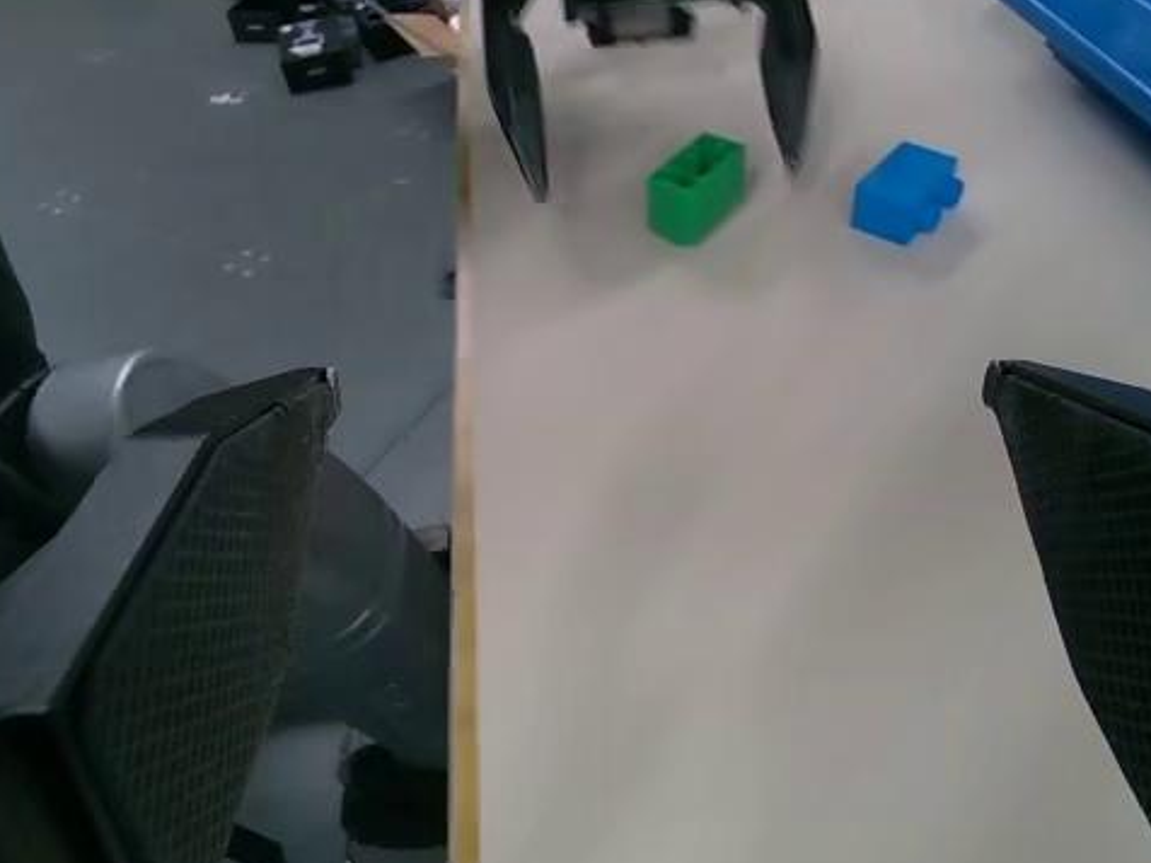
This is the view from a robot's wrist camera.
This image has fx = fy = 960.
**Say the small blue studded plastic brick @ (903, 199) is blown rightward. Does it drift toward the edge or the middle of the image?**
The edge

**After a left-right flip of the image, is the small square green plastic brick @ (697, 187) to the left or right of the small blue studded plastic brick @ (903, 199)?**
Right

